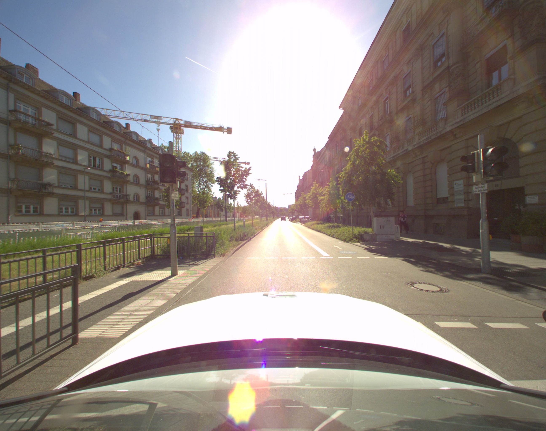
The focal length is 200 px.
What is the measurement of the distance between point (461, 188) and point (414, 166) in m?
4.78

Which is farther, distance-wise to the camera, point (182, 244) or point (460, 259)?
point (182, 244)

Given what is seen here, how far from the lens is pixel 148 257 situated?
7649mm

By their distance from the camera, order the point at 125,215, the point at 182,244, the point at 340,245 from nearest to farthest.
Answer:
the point at 182,244, the point at 340,245, the point at 125,215

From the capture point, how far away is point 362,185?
13.6m

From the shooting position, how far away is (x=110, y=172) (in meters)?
30.0

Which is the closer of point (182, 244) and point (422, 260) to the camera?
point (422, 260)

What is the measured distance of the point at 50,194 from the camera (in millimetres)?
21557

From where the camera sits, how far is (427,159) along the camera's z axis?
14540 mm

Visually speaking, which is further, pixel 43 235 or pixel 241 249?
pixel 43 235

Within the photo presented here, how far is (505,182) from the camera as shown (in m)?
9.62

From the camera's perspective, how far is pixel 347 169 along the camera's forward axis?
1463 centimetres

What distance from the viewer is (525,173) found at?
28.1 feet

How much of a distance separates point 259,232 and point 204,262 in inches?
518

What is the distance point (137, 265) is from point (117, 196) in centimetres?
3235

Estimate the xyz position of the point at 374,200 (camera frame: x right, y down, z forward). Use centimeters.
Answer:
(615, -85, 1291)

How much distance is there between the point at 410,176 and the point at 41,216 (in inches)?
1421

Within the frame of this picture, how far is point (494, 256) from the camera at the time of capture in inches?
274

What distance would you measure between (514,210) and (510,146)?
9.82ft

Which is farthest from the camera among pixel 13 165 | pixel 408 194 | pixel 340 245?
pixel 13 165

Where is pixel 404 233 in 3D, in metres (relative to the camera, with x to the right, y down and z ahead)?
(9.54, 1.41, 15.27)

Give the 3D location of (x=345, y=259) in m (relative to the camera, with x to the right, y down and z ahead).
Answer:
(2.46, 1.60, 7.34)

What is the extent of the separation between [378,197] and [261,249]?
8.38 meters
